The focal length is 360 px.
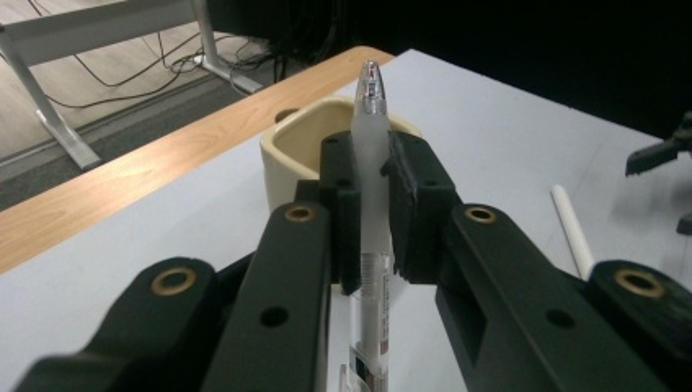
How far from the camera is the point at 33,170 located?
1.239 meters

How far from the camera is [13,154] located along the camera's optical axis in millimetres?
1290

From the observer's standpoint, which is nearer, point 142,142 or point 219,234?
point 219,234

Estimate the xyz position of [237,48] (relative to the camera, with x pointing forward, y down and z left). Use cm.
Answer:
(203.3, -85.2, 62.6)

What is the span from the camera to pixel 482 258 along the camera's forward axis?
0.067 meters

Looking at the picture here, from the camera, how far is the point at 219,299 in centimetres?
6.8

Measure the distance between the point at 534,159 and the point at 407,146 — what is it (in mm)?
344

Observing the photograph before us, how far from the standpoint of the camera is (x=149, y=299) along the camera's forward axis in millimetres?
58

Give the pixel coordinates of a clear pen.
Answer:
(372, 203)

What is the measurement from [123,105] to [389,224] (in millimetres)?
1803

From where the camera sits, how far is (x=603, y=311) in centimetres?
6.3

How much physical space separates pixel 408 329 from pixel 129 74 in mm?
1990

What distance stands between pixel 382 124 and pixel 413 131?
132 mm

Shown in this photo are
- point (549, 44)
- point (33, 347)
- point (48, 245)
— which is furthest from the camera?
point (549, 44)

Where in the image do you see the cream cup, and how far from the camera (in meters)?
(281, 155), 0.199 meters

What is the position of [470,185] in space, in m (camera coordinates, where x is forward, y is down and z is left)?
(0.349, -0.011, -0.123)

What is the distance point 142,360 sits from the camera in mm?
48

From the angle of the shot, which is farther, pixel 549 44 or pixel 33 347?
pixel 549 44

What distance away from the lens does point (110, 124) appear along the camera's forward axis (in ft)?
4.725
